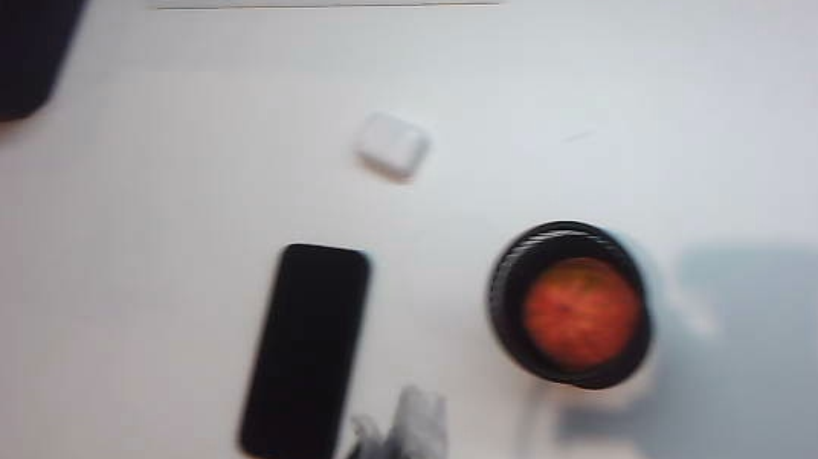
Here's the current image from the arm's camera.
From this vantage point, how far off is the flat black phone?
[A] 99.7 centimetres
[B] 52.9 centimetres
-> [B] 52.9 centimetres
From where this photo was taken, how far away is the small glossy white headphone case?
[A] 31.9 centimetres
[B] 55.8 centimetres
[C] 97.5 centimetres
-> [B] 55.8 centimetres
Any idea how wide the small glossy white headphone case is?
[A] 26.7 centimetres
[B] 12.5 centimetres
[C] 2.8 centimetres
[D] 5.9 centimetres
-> [D] 5.9 centimetres
